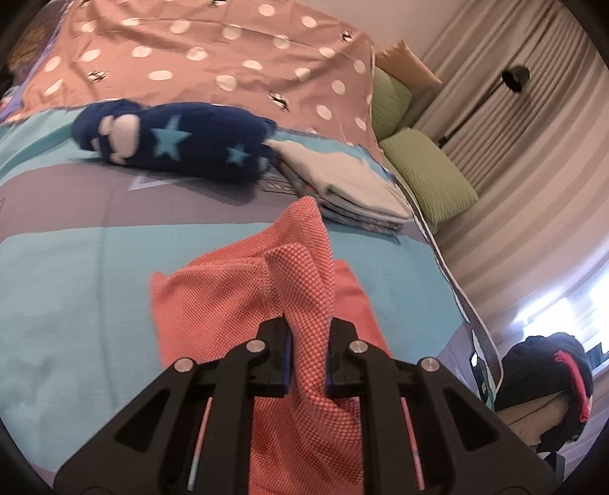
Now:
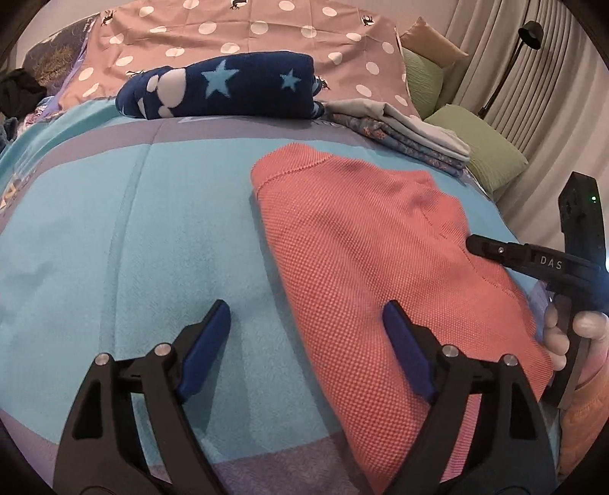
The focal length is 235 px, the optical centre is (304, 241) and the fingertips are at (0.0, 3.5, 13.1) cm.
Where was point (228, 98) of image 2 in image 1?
[178, 162]
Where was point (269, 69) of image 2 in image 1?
[218, 139]
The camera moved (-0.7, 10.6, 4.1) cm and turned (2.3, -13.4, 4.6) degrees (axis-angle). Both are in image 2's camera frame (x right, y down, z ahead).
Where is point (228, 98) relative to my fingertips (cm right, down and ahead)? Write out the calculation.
Same point in image 1: (178, 162)
Lens distortion: too large to triangulate
Depth by eye ≈ 25.1 cm
Right of the camera ≈ -9.8 cm
Down from the camera ≈ -18.6 cm
From the fingertips = (right, down, depth) - fingertips = (-9.8, -18.6, 25.1) - (0.0, 3.5, 13.1) = (-9.8, -22.1, 12.0) cm
Would closing now pinch that exact spot? no
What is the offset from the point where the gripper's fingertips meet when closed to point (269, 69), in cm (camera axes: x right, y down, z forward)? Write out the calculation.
Same point in image 1: (218, 139)
Lens distortion: too large to triangulate
Depth by eye ≈ 23.0 cm
Right of the camera ≈ -4.3 cm
Down from the camera ≈ -21.2 cm
From the fingertips = (right, down, depth) - fingertips = (-4.3, -21.2, 23.0) - (0.0, 3.5, 13.1) = (-4.3, -24.7, 9.9) cm
Would closing now pinch that exact spot? no
